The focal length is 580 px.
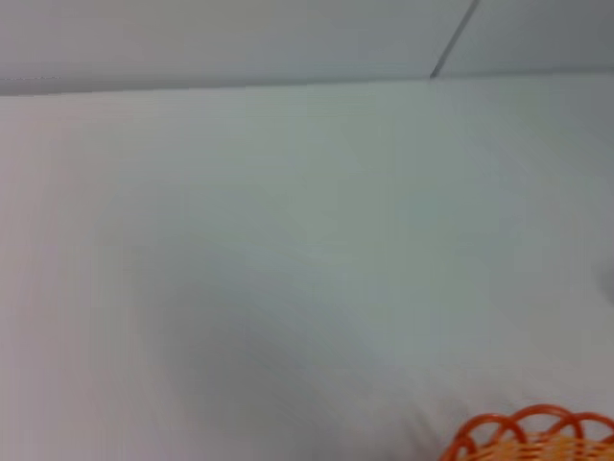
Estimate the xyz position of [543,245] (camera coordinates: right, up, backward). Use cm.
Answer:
(16.5, -0.8, -40.1)

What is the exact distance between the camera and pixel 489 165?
0.451 m

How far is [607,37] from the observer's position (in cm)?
63.5

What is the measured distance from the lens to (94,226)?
0.935 feet

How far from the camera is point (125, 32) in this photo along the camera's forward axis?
1.121ft

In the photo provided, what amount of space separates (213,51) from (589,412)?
301 millimetres

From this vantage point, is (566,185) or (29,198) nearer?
(29,198)

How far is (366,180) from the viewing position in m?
0.384

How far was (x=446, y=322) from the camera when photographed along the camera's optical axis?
0.318m

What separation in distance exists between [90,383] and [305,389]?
0.295 ft

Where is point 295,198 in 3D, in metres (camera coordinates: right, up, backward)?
(-0.003, 0.021, -0.347)

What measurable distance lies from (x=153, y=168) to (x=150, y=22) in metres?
0.089

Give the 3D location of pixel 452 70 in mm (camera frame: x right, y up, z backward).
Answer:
(135, 145, -524)

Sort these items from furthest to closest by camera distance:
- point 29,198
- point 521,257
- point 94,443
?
point 521,257 → point 29,198 → point 94,443

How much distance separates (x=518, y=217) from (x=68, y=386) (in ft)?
1.030

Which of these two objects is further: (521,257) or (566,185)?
(566,185)

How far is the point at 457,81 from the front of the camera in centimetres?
53.7

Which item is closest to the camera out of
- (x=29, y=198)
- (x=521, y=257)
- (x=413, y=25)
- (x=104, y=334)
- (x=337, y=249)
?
(x=104, y=334)

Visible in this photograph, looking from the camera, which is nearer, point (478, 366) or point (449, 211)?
point (478, 366)

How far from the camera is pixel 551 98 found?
1.919 feet

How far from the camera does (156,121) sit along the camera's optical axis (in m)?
0.355

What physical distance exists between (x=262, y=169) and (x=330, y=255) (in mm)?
73

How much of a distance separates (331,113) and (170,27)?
13.0cm
